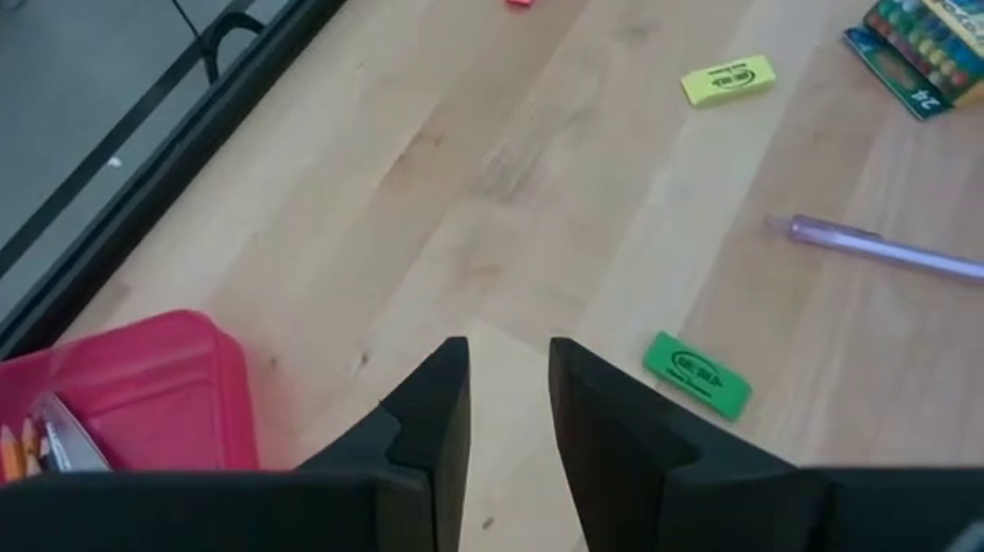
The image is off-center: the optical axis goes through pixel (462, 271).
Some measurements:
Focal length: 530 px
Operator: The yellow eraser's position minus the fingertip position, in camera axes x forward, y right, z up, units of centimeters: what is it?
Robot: (20.1, 14.8, 13.2)
